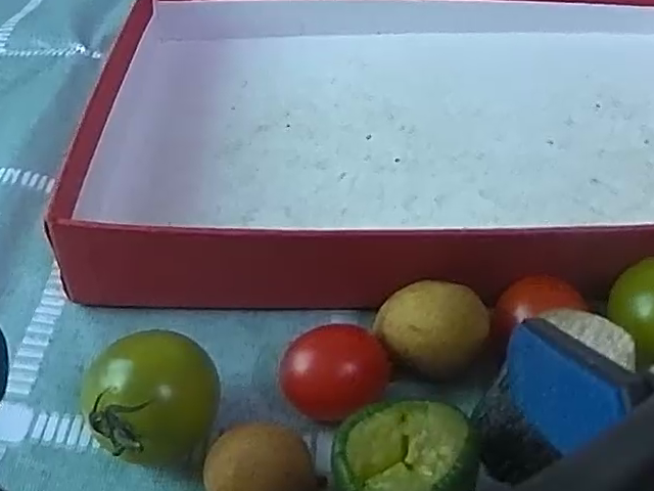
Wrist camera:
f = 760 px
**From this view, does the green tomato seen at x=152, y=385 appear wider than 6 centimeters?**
No

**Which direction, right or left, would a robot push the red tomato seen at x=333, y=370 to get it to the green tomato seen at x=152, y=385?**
Left

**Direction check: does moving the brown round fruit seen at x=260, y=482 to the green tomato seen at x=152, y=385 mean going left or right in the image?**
Left

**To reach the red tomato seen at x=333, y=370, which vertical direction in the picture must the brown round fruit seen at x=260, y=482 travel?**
Up

